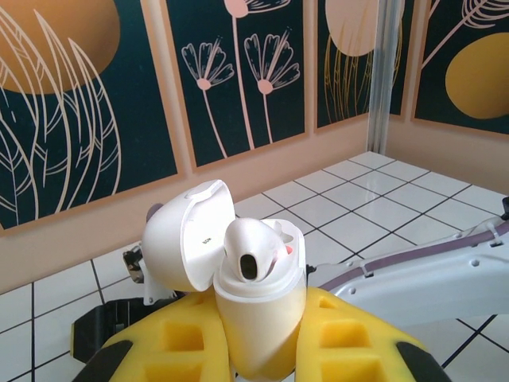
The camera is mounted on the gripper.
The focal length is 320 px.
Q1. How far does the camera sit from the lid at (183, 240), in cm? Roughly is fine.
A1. 7

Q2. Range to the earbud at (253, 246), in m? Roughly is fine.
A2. 0.07

